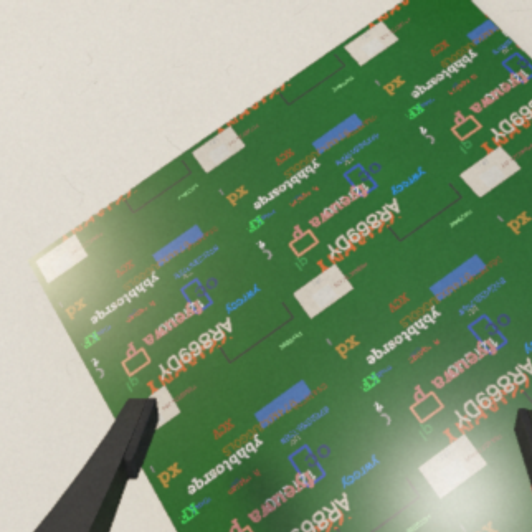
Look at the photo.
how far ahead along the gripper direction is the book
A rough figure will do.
Looks like 27 mm.
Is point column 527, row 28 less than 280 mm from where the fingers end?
Yes
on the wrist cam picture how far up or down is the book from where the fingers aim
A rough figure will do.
Around 11 mm up, I think.
